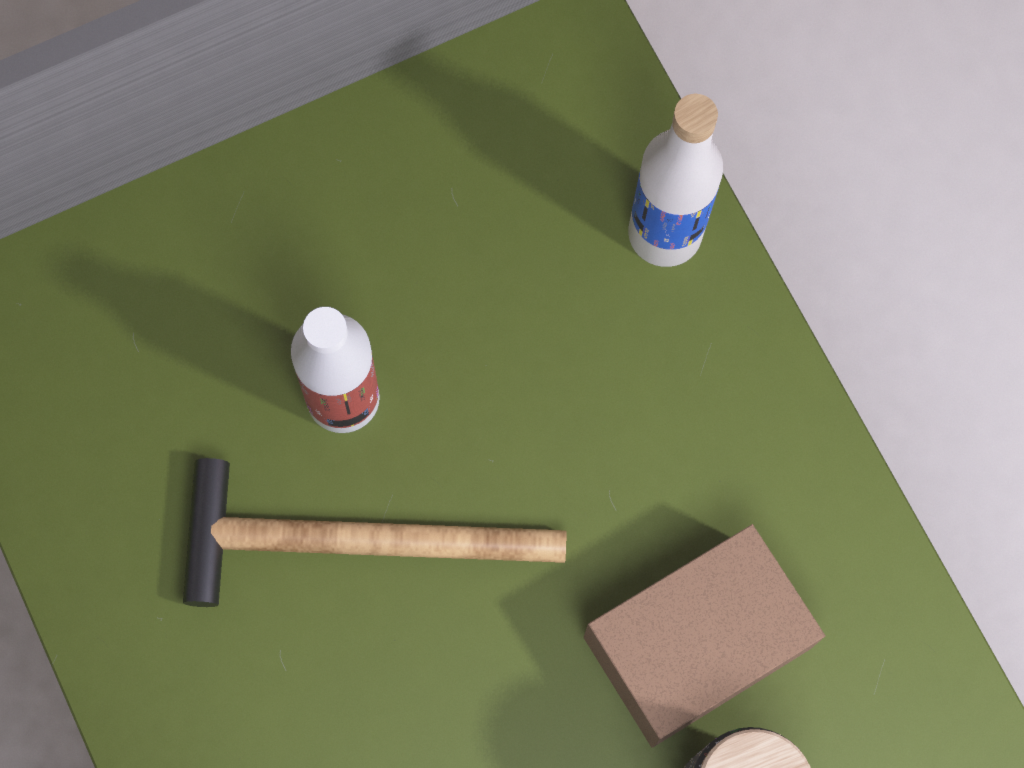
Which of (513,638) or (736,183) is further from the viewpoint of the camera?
(736,183)

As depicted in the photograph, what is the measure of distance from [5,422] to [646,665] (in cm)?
53.4

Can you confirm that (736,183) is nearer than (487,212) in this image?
No

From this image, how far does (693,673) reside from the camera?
4.510ft

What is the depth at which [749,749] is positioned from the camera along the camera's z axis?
128.1 centimetres

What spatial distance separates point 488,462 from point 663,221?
0.231m

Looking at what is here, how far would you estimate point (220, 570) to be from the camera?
1.445 metres

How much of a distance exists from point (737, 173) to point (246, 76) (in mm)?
873

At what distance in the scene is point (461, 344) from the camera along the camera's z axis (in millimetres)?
1513

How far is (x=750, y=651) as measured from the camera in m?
1.380

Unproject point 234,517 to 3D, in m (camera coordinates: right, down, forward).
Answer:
(-0.214, 0.103, 1.471)

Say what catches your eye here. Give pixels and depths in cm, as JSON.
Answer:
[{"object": "bottle", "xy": [335, 370], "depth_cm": 135.6}, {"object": "hammer", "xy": [334, 537], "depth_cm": 144.2}]

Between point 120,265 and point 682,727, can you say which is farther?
point 120,265

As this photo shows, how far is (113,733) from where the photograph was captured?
1425mm

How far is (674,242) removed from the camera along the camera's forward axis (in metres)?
1.479

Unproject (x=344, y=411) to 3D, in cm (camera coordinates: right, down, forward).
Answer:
(-12.6, 2.1, 143.2)

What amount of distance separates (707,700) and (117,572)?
0.458 metres

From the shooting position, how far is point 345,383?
4.494ft
